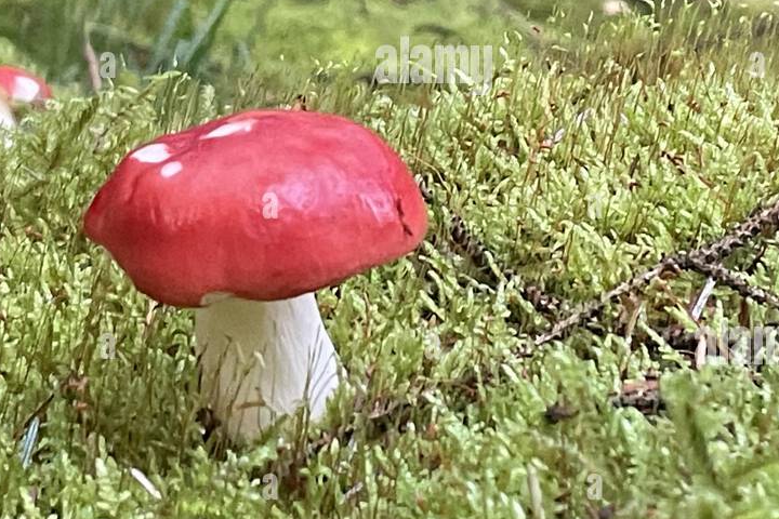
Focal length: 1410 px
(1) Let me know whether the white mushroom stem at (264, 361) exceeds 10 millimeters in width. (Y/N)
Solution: Y.
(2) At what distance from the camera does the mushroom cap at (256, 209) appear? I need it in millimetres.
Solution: 224 millimeters.
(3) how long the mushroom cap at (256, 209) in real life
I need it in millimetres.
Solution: 54 millimeters.
